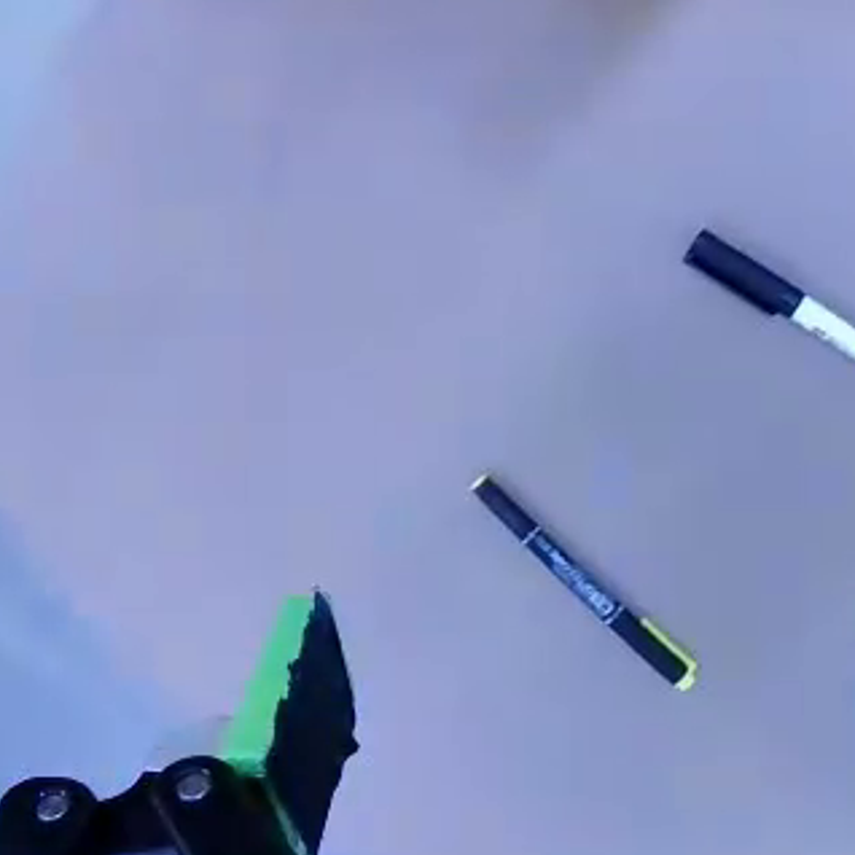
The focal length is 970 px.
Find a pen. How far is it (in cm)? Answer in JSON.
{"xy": [582, 584], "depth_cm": 41.8}
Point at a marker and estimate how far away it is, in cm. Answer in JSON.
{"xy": [826, 332], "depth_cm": 38.6}
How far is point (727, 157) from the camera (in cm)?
39.3
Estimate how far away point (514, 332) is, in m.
0.42
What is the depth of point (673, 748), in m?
0.42
